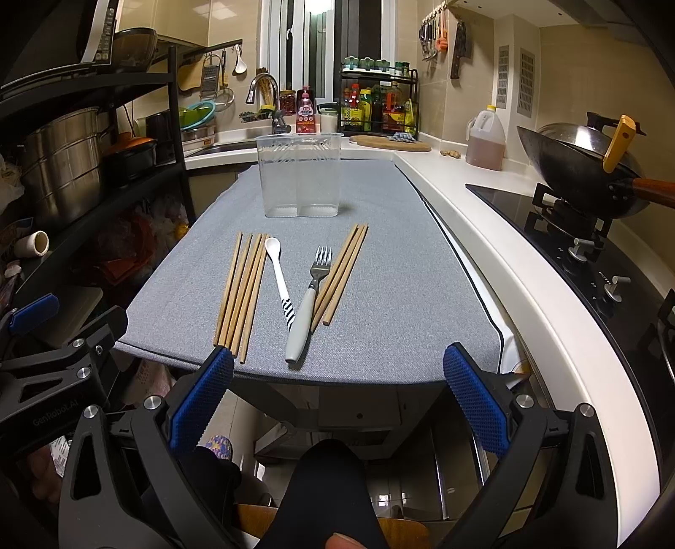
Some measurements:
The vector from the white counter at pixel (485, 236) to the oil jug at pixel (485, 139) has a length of 0.67 metres.
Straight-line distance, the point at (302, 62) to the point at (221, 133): 0.64 metres.
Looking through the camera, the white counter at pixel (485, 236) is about 0.31 metres away.
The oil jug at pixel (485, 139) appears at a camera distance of 0.71 metres.
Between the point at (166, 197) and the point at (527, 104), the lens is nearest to the point at (527, 104).
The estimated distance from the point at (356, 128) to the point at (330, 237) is 1.00 metres.
